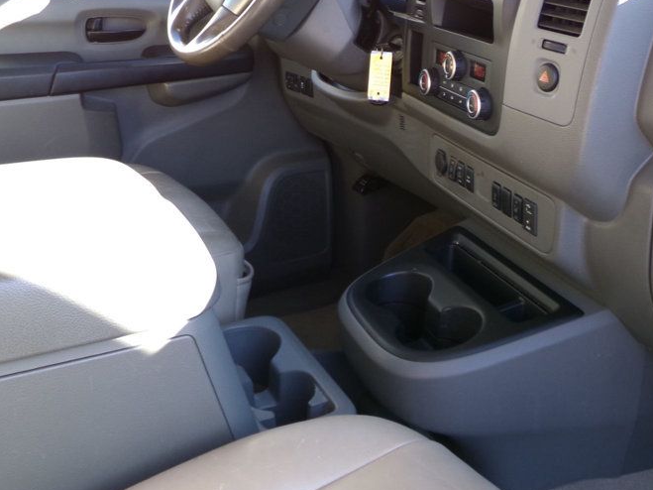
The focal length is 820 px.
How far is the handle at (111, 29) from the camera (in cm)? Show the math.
Opposite edges: (84, 29), (145, 29)
Real size ≈ 12.1 cm
Apparent size = 145 - 84 = 61 px
Depth = focal length · real size / apparent size = 820 · 12.1 / 61 = 162.7 cm
